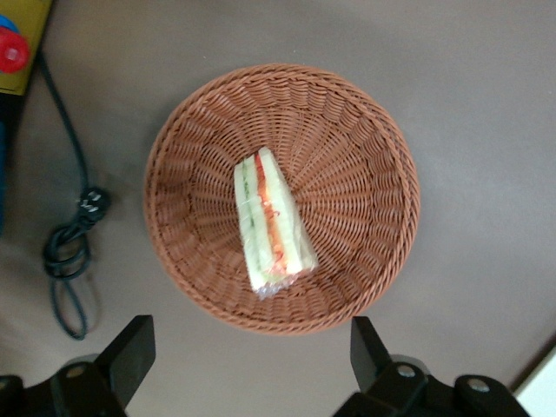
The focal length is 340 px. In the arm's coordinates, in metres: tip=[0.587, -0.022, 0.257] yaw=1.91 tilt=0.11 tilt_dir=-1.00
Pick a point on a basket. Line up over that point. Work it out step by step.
Basket: at (340, 151)
Spot straight below the gripper: (282, 241)
Gap right in the picture ≈ 0.056 m
Gap up in the picture ≈ 0.078 m
Picture right, in the arm's axes = (cos(yaw), sin(yaw)) = (cos(1.91), sin(1.91)) = (-0.333, 0.943)
Picture up, in the arm's axes = (-sin(yaw), cos(yaw)) = (-0.943, -0.333)
Move = gap right × picture right + gap up × picture up = 0.056 × (-0.333, 0.943) + 0.078 × (-0.943, -0.333) = (-0.092, 0.027) m
Target = tip + move = (0.587, -0.022) + (-0.092, 0.027) = (0.495, 0.005) m
Distance to move = √((-0.092)² + 0.027²) = 0.096 m
Lined up before moving (within 0.02 m)? 0.096 ≥ 0.02, so no
